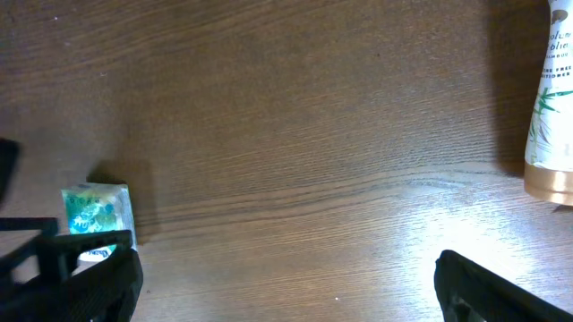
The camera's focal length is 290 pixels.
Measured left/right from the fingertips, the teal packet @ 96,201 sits 16.7 centimeters left.
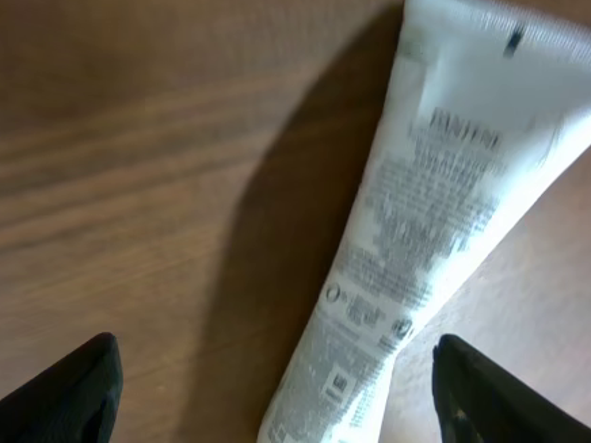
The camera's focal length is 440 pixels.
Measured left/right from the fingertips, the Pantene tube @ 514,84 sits 7.6 centimeters right.
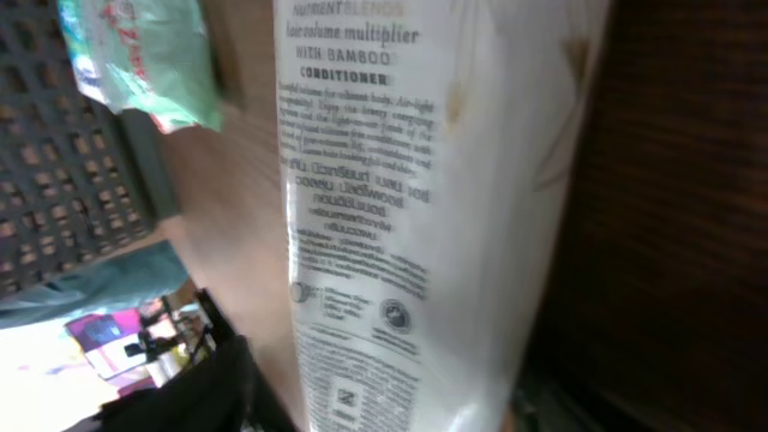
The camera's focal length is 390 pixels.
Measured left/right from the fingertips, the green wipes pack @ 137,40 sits 11.6 centimeters left.
